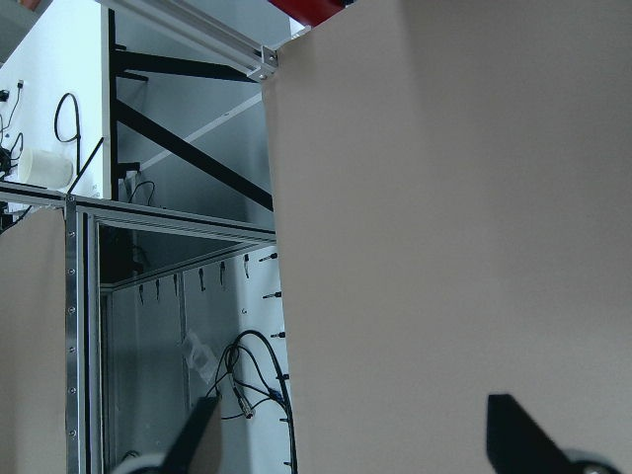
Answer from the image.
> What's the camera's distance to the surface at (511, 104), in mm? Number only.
359
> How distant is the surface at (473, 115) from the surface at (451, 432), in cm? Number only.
26.4
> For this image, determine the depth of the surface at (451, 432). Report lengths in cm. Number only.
38.5
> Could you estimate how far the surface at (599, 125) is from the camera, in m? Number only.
0.323
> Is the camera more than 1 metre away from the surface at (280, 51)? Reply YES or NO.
NO
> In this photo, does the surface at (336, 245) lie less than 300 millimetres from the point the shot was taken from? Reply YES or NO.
NO
